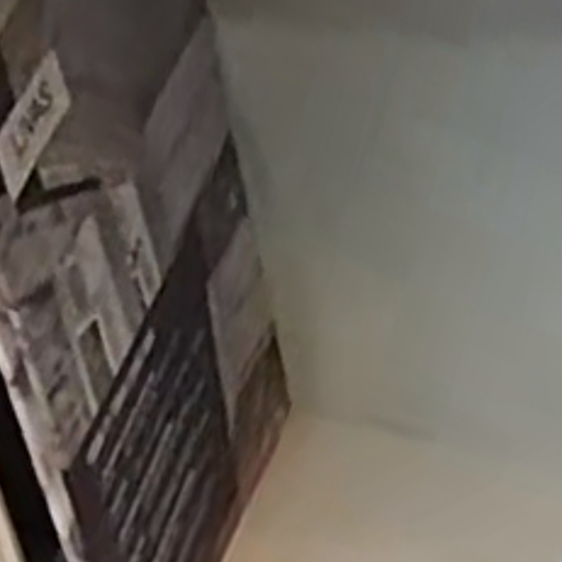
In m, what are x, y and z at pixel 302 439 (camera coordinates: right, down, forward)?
(0.012, 0.086, 0.787)

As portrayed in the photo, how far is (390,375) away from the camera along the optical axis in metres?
0.79

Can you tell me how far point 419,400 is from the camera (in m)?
0.79

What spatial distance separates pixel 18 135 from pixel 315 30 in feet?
0.92

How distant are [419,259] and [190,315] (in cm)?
16.2

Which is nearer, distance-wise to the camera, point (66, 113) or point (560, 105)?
point (66, 113)

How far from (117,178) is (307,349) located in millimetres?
220

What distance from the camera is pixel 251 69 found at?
755 millimetres

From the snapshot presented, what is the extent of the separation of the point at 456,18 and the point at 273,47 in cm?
10.1

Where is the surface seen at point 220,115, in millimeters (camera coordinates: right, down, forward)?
(-29, -78, 698)

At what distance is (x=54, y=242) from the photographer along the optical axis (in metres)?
0.55

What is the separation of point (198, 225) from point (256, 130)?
96 mm

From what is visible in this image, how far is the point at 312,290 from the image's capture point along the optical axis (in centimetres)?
78.7

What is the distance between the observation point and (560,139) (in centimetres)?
80.1

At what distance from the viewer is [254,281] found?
76.6 centimetres

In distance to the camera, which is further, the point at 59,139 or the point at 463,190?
the point at 463,190

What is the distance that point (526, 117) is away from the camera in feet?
2.62

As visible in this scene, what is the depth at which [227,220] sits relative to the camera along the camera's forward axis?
2.392 ft

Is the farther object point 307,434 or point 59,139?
point 307,434

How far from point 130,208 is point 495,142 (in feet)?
0.86

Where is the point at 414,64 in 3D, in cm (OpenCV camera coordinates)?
(7.0, -11.4, 78.5)
